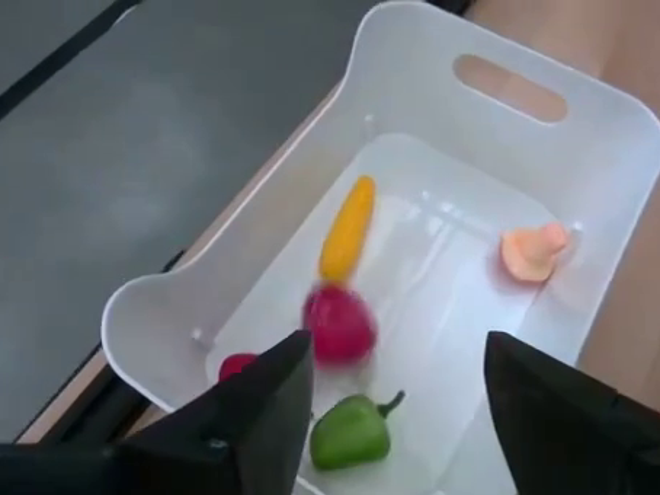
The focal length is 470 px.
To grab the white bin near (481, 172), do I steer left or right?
To grasp the white bin near (481, 172), the jaws have to slide right.

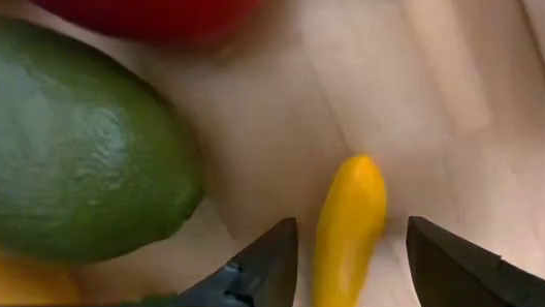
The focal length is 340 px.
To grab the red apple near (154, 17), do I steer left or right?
To grasp the red apple near (154, 17), the jaws have to slide left.

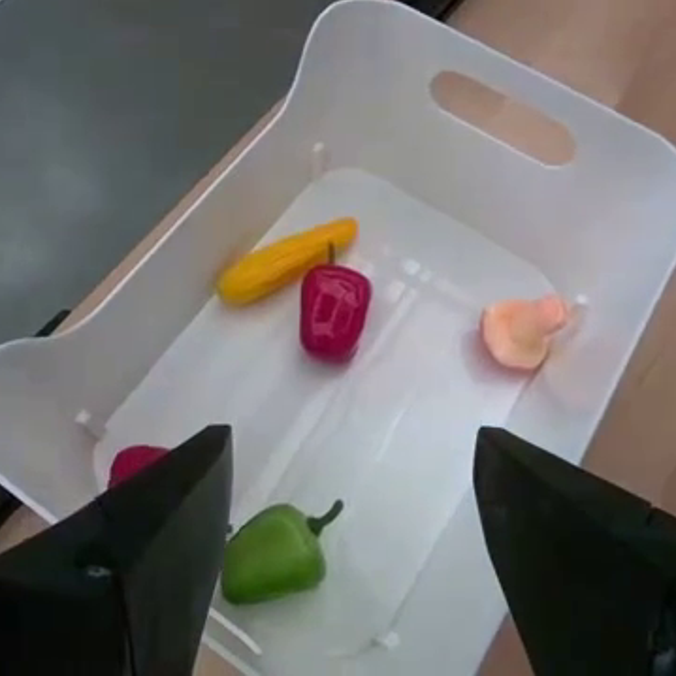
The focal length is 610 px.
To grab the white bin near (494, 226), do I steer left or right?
To grasp the white bin near (494, 226), the jaws have to slide right.

